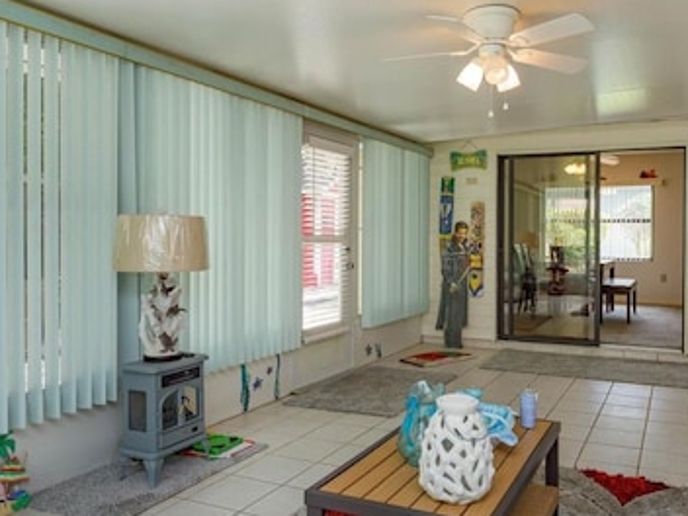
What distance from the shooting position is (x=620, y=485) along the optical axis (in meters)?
2.83

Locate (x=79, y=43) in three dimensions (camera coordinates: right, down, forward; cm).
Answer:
(-135, -110, 341)

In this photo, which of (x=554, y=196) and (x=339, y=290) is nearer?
(x=339, y=290)

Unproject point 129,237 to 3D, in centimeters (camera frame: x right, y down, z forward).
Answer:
(-109, -9, 330)

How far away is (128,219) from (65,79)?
0.78m

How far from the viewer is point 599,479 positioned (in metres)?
2.92

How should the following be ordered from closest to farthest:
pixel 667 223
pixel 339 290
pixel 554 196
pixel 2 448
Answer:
1. pixel 2 448
2. pixel 339 290
3. pixel 554 196
4. pixel 667 223

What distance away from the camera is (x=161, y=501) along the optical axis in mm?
3018

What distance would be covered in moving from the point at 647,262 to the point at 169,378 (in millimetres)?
9521

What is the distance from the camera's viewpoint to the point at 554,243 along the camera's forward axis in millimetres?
6979

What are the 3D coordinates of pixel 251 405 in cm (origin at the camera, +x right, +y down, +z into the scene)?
(-68, 112, 459)

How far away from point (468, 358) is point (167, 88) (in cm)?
408

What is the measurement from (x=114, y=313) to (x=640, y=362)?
5064 millimetres

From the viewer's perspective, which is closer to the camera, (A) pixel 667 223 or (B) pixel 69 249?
(B) pixel 69 249

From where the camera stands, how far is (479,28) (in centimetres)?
313

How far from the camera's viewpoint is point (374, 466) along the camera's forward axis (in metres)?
2.07

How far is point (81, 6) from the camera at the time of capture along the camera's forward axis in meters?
3.27

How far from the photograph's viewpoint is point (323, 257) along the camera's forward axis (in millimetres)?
5630

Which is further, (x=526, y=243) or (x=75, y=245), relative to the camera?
(x=526, y=243)

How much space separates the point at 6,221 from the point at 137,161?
2.95 ft

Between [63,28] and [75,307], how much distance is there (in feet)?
4.66

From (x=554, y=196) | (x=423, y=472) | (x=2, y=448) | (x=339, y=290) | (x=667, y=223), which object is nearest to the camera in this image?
(x=423, y=472)

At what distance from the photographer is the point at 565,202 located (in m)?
6.88
